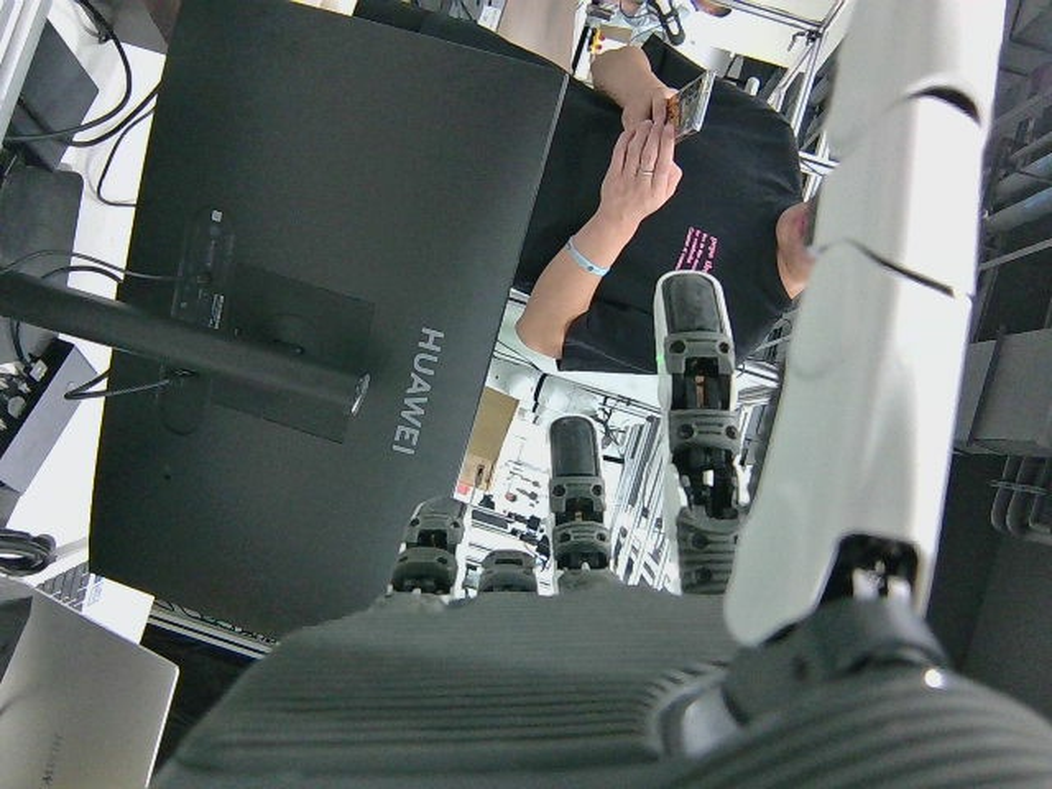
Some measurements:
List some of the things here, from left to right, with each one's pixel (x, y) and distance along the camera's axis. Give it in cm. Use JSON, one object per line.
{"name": "black cable", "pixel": [22, 553], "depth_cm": 64.7}
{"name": "silver laptop", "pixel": [84, 705], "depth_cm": 72.2}
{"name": "black monitor", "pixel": [324, 189], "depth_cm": 59.9}

